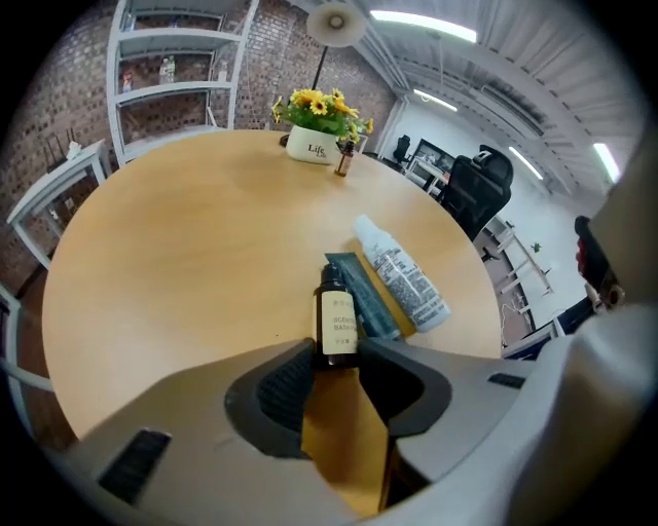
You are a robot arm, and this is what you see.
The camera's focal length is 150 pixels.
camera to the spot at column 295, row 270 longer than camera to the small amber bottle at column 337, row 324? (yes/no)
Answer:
yes
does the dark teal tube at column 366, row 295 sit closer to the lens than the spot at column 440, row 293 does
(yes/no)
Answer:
yes
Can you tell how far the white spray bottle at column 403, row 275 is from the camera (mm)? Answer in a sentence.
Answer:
From the lens, the white spray bottle at column 403, row 275 is about 140 mm away.
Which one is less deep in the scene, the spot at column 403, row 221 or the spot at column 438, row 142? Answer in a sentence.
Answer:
Of the spot at column 438, row 142 and the spot at column 403, row 221, the one nearer the lens is the spot at column 403, row 221.
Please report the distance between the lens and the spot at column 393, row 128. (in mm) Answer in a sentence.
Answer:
From the lens, the spot at column 393, row 128 is about 4226 mm away.
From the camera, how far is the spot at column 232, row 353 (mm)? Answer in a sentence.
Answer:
Along the camera's viewing axis, the spot at column 232, row 353 is 87 mm out.
